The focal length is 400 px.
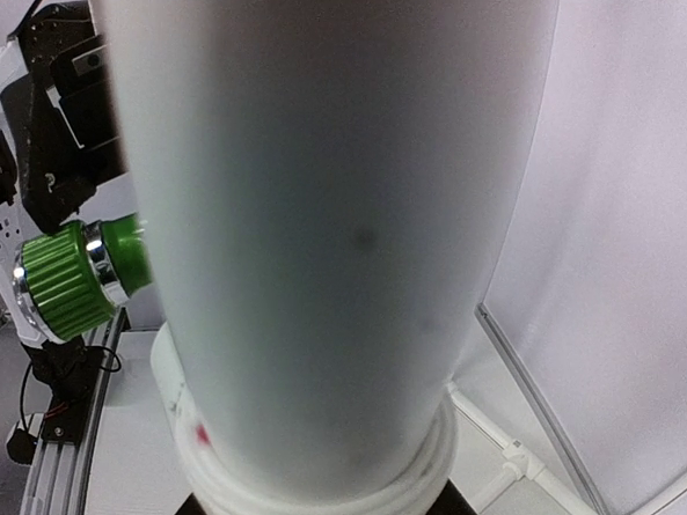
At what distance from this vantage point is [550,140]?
0.603 metres

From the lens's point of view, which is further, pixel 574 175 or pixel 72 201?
pixel 574 175

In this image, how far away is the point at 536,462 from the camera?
50.6cm

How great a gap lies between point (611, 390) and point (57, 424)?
0.831 metres

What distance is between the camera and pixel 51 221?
0.343ft

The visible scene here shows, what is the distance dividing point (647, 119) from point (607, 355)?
0.337m

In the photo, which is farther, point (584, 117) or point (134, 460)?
point (584, 117)

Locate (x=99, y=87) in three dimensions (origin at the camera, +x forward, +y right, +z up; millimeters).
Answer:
(152, -114, 81)

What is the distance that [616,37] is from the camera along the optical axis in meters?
0.417

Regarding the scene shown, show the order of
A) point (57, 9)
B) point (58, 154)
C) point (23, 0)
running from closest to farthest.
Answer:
1. point (58, 154)
2. point (57, 9)
3. point (23, 0)

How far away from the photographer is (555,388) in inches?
23.92

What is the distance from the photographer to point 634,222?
443 millimetres

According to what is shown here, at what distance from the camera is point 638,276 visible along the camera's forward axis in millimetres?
438

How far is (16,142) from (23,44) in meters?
0.189

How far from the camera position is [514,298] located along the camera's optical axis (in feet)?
2.432

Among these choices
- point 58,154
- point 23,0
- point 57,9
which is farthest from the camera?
point 23,0

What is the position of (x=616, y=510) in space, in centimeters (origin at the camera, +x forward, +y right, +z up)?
(41.9, 41.7, -37.7)

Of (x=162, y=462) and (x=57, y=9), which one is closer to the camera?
(x=57, y=9)

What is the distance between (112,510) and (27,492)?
137 mm

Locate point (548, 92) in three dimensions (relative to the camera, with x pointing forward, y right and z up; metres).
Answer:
(0.591, 0.357, 0.286)

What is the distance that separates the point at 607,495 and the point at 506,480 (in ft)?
0.587

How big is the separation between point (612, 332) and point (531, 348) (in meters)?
0.211

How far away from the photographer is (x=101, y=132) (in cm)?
16.1
